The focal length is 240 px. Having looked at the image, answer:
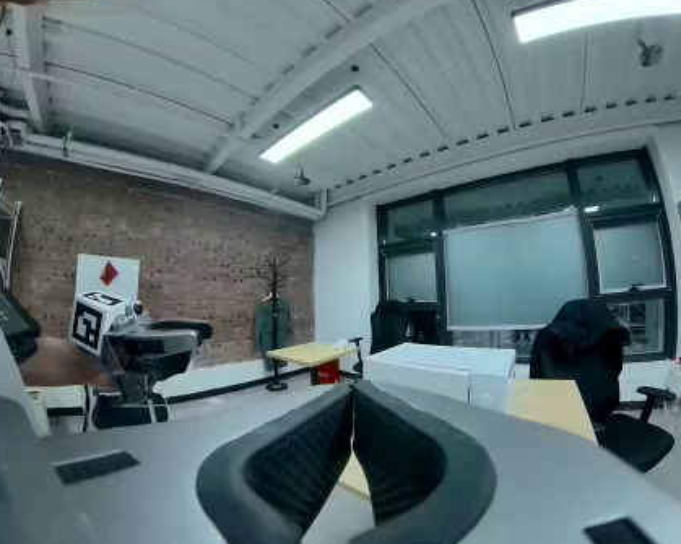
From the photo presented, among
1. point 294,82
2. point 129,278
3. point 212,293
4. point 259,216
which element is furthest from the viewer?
point 259,216

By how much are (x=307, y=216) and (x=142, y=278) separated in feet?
8.33

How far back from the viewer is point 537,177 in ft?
7.75

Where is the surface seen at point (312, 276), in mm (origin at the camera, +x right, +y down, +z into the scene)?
(-474, 84, 4194)

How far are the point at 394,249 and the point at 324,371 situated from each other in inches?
78.49

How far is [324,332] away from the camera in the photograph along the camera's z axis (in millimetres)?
3977

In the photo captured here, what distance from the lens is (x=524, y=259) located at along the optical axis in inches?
95.66

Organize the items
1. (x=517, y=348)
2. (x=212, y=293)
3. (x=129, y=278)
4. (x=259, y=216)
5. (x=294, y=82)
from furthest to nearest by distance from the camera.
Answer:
(x=259, y=216), (x=212, y=293), (x=517, y=348), (x=129, y=278), (x=294, y=82)

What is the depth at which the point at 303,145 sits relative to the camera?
204.0cm

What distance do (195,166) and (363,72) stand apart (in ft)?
8.14

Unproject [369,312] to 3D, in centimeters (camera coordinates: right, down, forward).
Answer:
(40.7, 57.3, 341.3)

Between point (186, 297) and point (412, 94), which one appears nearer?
point (412, 94)

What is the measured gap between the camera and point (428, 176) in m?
2.86

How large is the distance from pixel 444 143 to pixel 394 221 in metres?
1.43

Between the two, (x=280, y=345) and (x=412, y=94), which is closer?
(x=412, y=94)

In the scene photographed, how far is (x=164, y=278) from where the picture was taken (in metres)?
2.54

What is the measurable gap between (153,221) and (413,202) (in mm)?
3418

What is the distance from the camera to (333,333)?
384.0 centimetres

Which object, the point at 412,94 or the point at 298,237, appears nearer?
the point at 412,94

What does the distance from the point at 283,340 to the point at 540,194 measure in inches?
151.24

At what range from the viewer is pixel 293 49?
54.42 inches

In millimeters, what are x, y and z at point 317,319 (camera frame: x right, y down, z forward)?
(-384, 791, 4091)

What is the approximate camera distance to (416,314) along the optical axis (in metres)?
3.27
